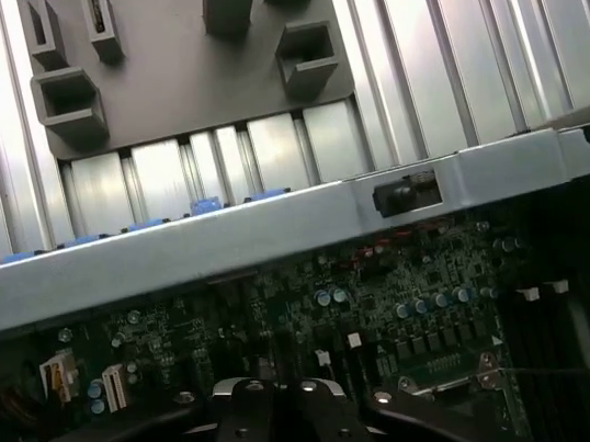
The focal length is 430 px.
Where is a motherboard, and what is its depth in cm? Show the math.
Position in the image: (393, 309)
Edge pixels: (90, 318), (499, 324)
Size in pixels = sqrt((499 - 90)^2 + (324 - 318)^2) = 409 px
Physical size: about 25.8 cm
Distance = focal length * physical size / size in pixels = 430 * 25.8 / 409 = 27.1 cm
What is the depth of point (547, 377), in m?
0.275
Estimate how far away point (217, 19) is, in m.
0.286
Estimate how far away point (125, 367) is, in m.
0.254
